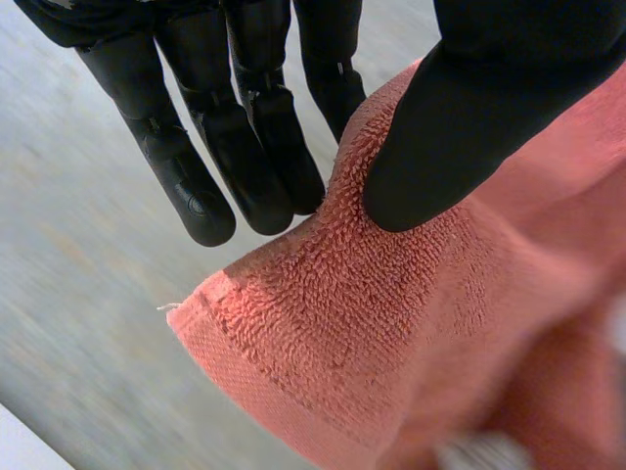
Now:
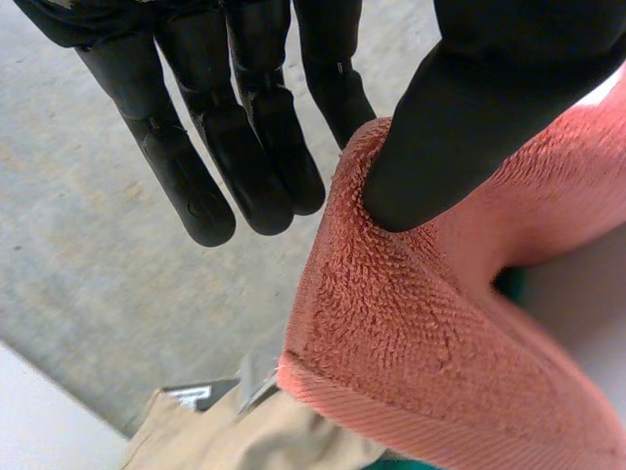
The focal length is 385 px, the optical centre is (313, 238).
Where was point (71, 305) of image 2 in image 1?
[138, 412]
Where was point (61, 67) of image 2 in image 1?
[124, 155]
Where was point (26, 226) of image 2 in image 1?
[92, 325]
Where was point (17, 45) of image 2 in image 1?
[84, 141]
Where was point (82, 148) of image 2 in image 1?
[145, 235]
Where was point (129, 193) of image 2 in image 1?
[195, 279]
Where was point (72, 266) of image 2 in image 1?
[138, 366]
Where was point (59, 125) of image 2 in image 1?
[122, 214]
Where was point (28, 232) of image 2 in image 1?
[94, 331]
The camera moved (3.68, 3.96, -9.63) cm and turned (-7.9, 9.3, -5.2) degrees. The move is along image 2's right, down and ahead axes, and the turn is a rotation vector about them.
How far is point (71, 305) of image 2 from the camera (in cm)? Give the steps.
In image 1: (138, 412)
Lens distortion: small
Corrected for the turn = (138, 412) rotated by (7.9, -9.3, 5.2) degrees = (53, 345)
Parallax in y = 345 - 305 = 40 px
Pixels from centre = 345 - 238 = 107 px
Depth = (focal length · move down - pixels from centre · move ahead) / parallax = (385 · 3.96 - 107 · (-9.63)) / 40 = (1524.6 - (-1030.41)) / 40 = 2555.01 / 40 = 63.9 cm
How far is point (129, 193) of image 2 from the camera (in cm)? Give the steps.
In image 1: (195, 279)
Lens distortion: small
Corrected for the turn = (195, 279) rotated by (7.9, -9.3, 5.2) degrees = (122, 212)
Parallax in y = 212 - 193 = 19 px
Pixels from centre = 212 - 238 = -26 px
Depth = (focal length · move down - pixels from centre · move ahead) / parallax = (385 · 3.96 - (-26) · (-9.63)) / 19 = (1524.6 - 250.38) / 19 = 1274.22 / 19 = 67.1 cm
